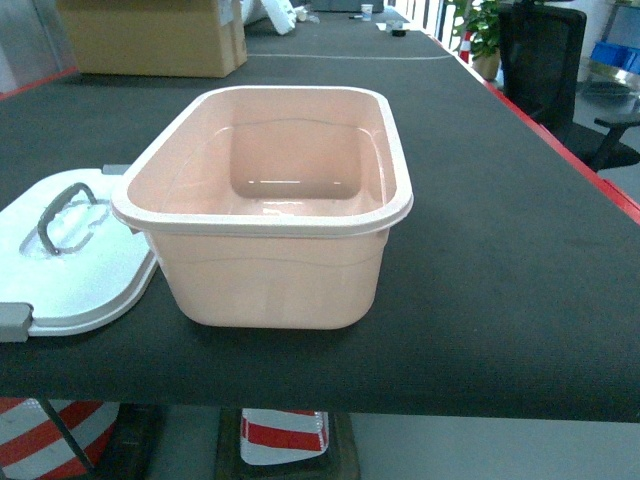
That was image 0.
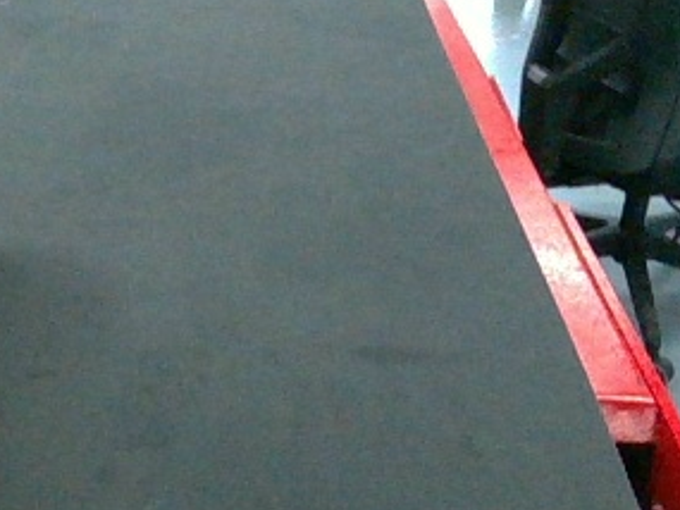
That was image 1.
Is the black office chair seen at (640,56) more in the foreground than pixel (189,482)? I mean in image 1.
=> No.
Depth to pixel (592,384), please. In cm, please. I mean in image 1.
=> 50.0 centimeters.
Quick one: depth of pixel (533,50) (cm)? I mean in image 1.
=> 188.5 centimeters.
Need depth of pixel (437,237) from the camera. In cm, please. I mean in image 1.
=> 62.4 centimeters.
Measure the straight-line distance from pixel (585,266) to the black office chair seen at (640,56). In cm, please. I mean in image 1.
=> 116.5 centimeters.
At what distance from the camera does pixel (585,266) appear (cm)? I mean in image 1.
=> 60.9 centimeters.
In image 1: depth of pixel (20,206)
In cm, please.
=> 63.8 centimeters.
